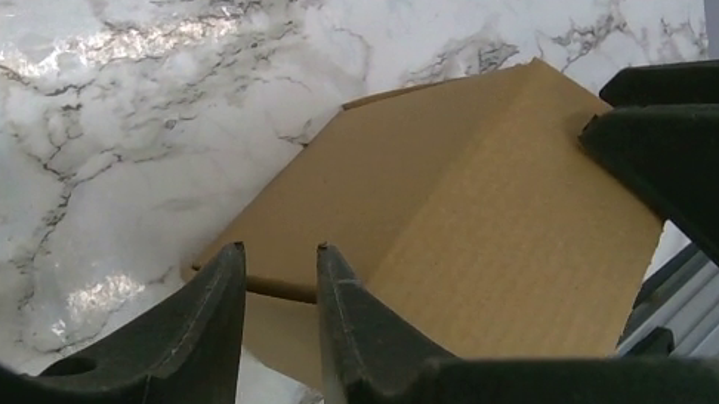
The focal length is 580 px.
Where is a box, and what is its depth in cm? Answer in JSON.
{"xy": [456, 190], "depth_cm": 16.6}
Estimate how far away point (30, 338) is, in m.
0.198
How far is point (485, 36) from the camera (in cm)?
33.7
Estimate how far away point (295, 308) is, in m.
0.166
